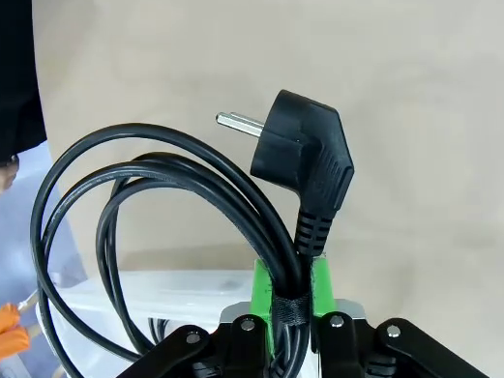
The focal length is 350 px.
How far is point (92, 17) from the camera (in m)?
0.328
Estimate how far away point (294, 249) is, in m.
0.138
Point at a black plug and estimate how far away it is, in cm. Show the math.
Location: (302, 156)
Opposite edges: (272, 182), (344, 137)
Apparent size = sqrt((344 - 272)**2 + (182 - 137)**2) = 85 px
True size ~ 3.2 cm
Depth = focal length * true size / apparent size = 350 * 3.2 / 85 = 13.2 cm
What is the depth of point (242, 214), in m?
0.132
